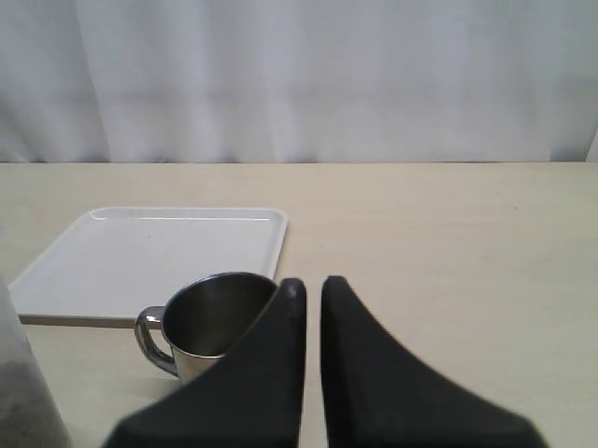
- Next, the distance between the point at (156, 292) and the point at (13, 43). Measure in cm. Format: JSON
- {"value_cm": 49.6}
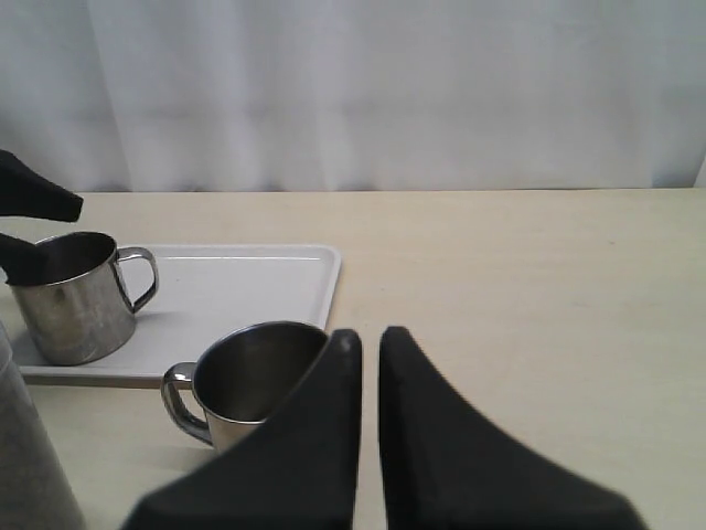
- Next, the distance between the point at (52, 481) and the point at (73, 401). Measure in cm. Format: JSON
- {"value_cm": 13.6}
